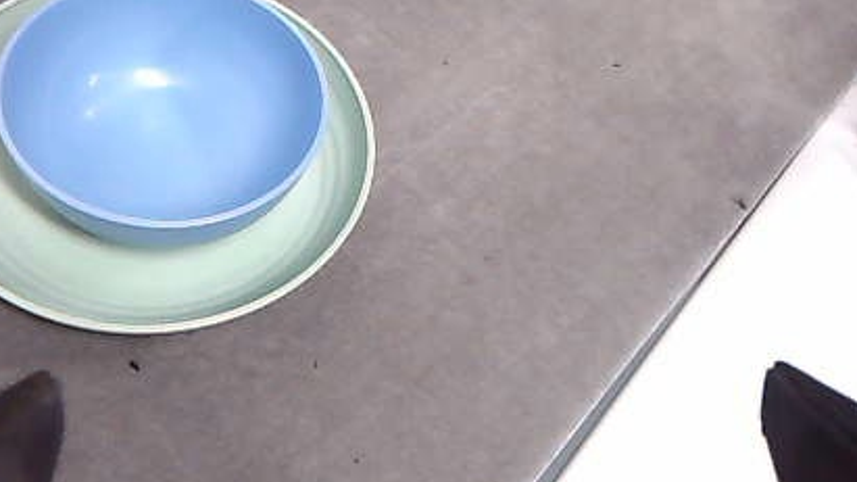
How far is the bowl at (155, 103) from where the fingertips are? (in cm) Format: JSON
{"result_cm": 36.1}
distance left right from fingers to the plate at (7, 230)? (in cm) Format: JSON Count left as positive.
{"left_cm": 17.6}
From the fingertips, how far forward (along the gripper axis) is the plate at (7, 230)? (in cm) Format: JSON
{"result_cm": 26.6}
